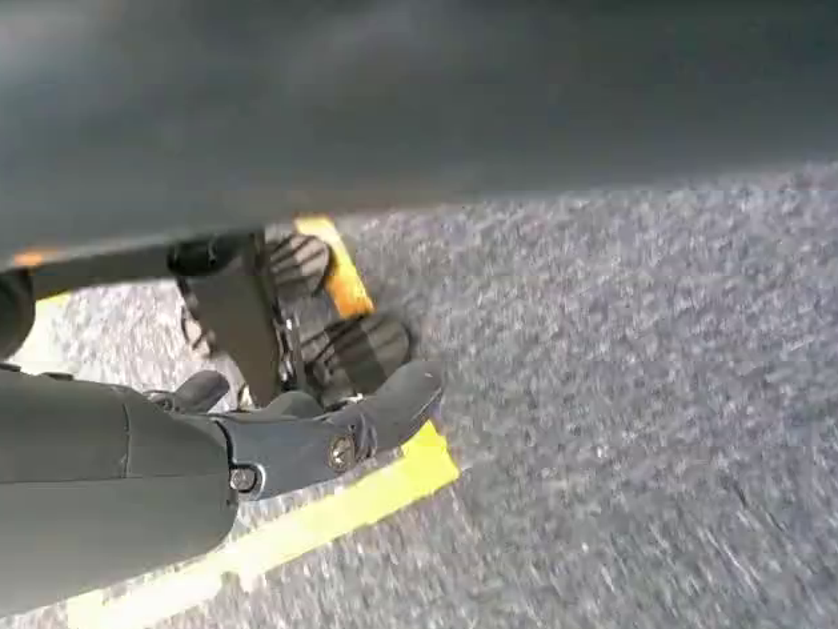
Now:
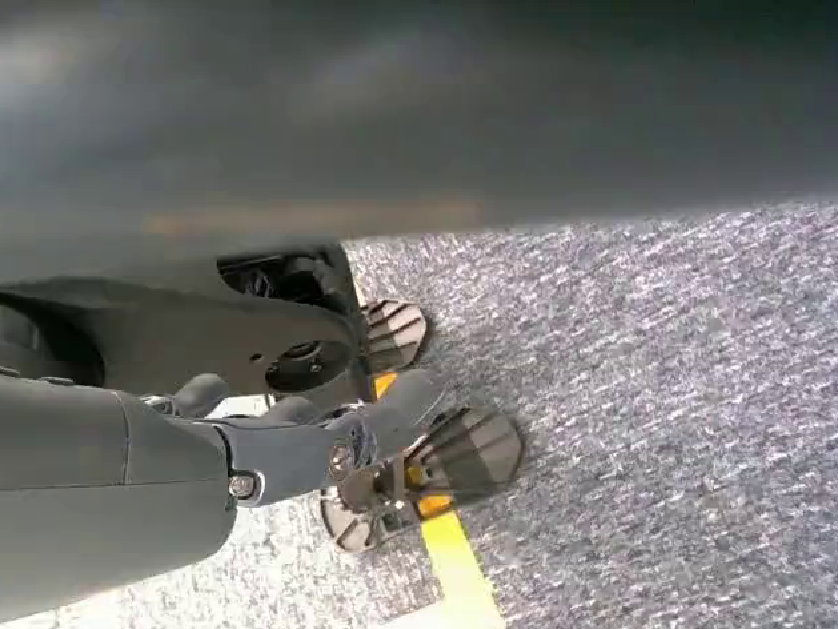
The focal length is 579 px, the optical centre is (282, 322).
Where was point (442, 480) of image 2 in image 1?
[343, 379]
